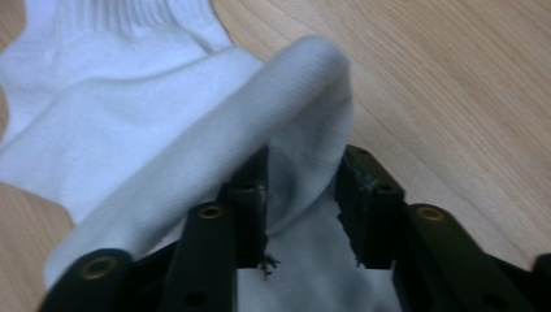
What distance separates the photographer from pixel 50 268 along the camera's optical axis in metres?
0.097

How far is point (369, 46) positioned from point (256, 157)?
0.075 m

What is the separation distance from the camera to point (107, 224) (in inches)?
3.21

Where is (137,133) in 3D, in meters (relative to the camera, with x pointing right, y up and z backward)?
(-0.046, 0.007, -0.093)

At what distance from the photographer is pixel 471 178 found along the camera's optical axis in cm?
11.3

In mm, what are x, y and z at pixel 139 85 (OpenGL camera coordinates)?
(-45, 24, -95)

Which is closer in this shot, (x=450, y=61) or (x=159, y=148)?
(x=159, y=148)

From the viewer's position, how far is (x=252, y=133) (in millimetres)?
78

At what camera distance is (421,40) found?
121mm

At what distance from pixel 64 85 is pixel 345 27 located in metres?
0.120

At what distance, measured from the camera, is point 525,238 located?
0.110 metres

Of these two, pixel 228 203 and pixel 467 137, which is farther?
pixel 467 137

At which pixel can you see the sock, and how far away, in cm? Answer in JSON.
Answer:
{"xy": [130, 111], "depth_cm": 9.4}

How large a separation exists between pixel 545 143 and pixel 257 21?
0.427ft

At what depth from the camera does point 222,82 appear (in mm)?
94

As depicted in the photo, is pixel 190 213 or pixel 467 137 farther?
pixel 467 137

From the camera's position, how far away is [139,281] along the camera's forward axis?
0.061 metres

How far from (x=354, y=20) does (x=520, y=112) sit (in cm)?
7.9
